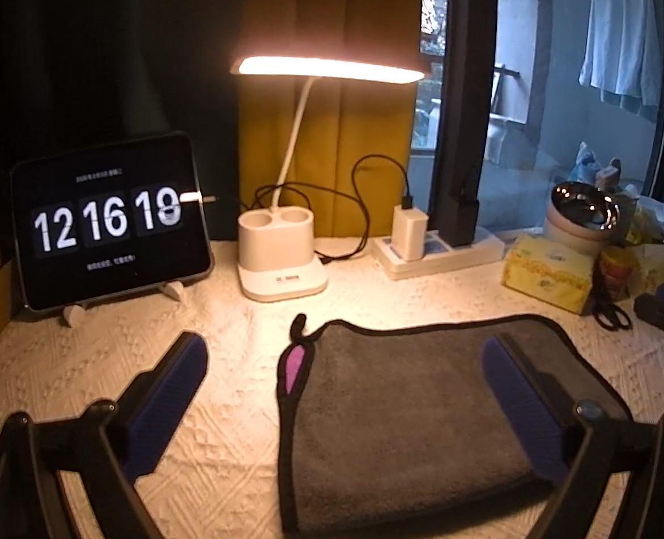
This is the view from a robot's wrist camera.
Identify the one closer to the camera: the point at (x=458, y=176) or the point at (x=118, y=320).
The point at (x=118, y=320).
Depth of the point at (x=130, y=149) from the viewer, in m? No need to be exact.
0.35 m.
For this image, is the point at (x=599, y=192) less than 0.8 m away from the camera?
Yes.
